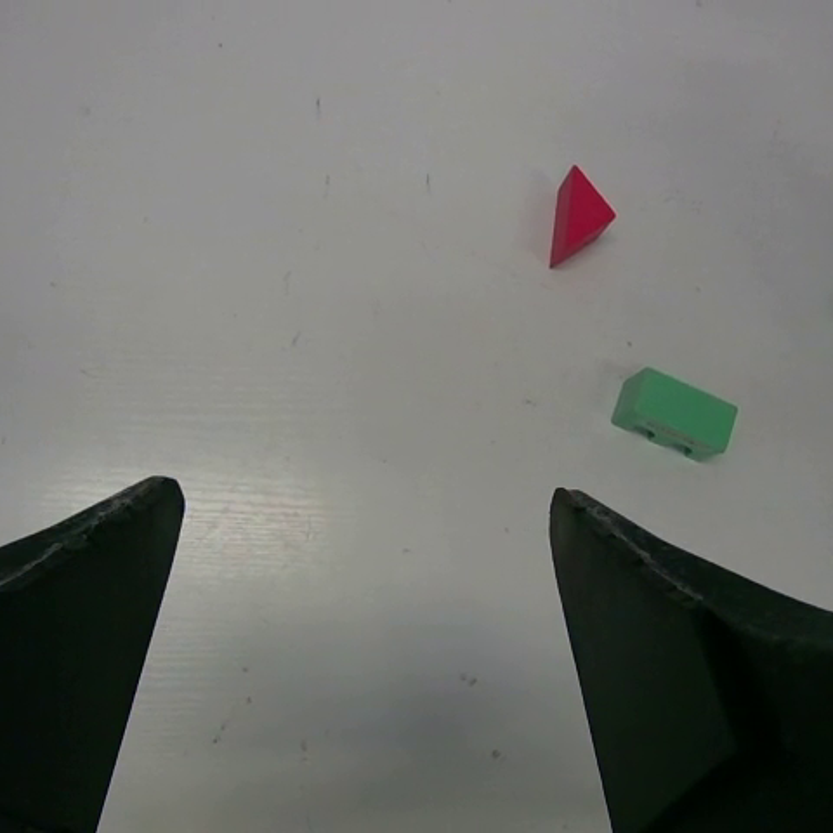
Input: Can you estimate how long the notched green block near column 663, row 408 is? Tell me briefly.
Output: Estimated 6.4cm.
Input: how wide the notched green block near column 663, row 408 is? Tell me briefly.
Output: About 3.8cm, judging by the image.
